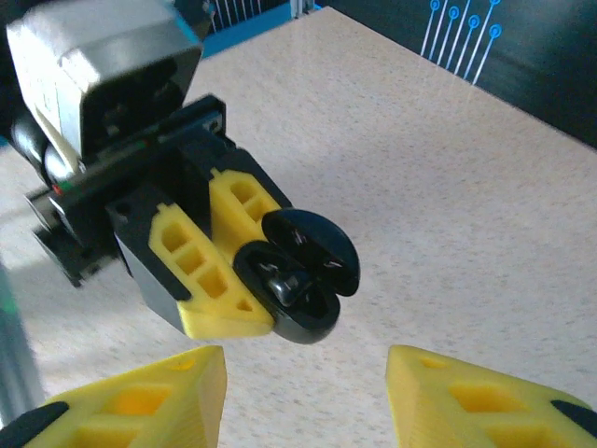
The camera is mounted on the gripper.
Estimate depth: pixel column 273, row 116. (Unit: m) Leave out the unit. 0.570
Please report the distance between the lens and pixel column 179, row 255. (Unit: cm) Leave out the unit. 13.9
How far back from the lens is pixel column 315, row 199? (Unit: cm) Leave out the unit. 47.3
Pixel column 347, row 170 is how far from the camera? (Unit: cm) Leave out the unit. 49.9
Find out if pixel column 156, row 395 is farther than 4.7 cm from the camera yes
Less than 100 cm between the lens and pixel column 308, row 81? yes
